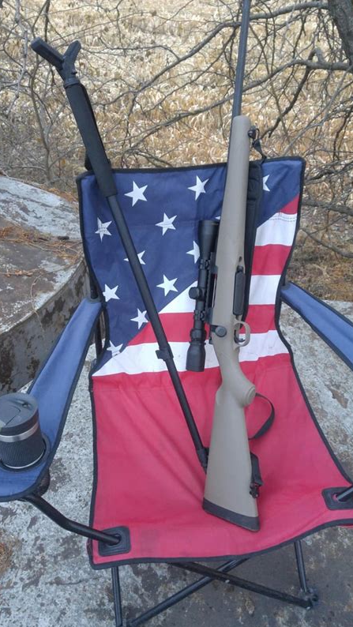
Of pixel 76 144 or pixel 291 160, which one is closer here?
pixel 291 160

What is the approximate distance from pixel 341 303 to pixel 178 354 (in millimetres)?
1052

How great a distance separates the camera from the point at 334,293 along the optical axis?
3345 millimetres

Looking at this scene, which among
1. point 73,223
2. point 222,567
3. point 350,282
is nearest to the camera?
point 222,567

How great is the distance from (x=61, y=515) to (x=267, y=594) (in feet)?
1.97

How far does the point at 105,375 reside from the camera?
176cm

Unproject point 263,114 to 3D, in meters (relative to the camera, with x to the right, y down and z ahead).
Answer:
(0.90, -2.07, 5.40)

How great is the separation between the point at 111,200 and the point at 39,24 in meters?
6.78

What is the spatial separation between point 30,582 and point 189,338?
0.88 m

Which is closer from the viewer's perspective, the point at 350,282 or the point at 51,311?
the point at 51,311

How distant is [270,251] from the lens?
5.90 ft

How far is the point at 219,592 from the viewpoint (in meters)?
1.42

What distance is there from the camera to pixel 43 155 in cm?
536

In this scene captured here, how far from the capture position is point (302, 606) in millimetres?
1379

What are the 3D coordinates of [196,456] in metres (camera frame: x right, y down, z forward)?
(0.06, 0.43, 1.58)

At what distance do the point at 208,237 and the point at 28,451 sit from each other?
2.94 feet

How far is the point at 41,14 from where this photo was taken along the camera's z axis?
3.53 meters

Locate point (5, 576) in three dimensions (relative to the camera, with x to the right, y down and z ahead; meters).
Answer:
(-0.47, 0.73, 1.45)

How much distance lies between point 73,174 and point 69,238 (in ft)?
8.08

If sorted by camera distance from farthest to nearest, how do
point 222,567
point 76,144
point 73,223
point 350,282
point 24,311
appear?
1. point 76,144
2. point 350,282
3. point 73,223
4. point 24,311
5. point 222,567

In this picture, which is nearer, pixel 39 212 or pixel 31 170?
pixel 39 212

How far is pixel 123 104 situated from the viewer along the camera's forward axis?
608cm

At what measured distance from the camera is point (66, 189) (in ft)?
14.8
